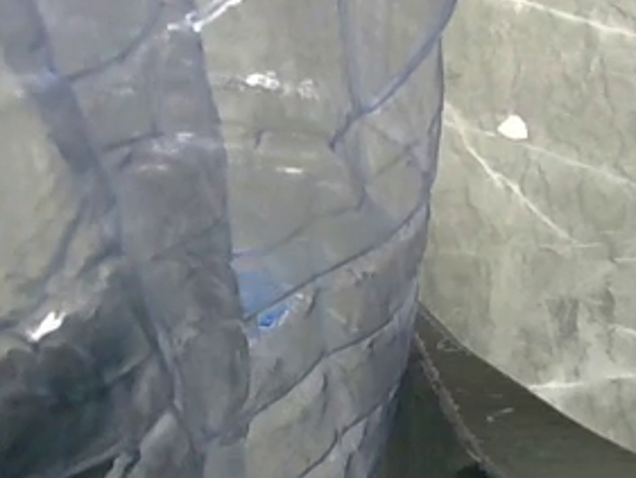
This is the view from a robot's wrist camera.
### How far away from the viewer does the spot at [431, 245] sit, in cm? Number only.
28.8

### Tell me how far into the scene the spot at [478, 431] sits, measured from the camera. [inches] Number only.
3.3

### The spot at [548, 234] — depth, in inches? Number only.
11.0

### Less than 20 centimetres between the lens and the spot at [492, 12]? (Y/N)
N

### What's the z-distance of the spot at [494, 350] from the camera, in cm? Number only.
27.1

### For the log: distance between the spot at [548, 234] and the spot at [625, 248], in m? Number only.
0.023

